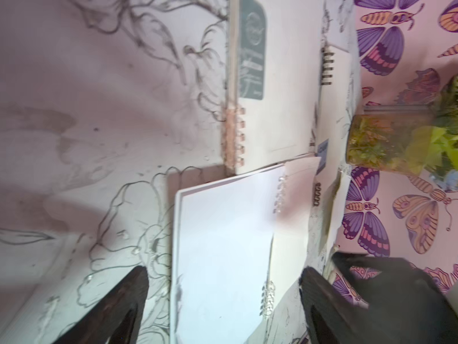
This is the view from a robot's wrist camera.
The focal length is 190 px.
In the gripper's forward direction, the gap from the tips to the white-coil notebook @ [241, 218] measures 8.1 centimetres.
Measured against the claw, the white-coil notebook @ [241, 218] lies right.
